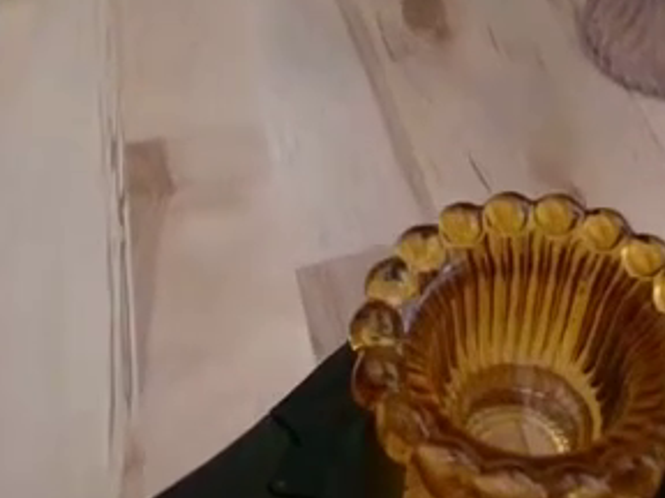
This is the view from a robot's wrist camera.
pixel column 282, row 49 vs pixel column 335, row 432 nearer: pixel column 335, row 432
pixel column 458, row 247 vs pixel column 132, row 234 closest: pixel column 458, row 247
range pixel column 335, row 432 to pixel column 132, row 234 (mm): 171
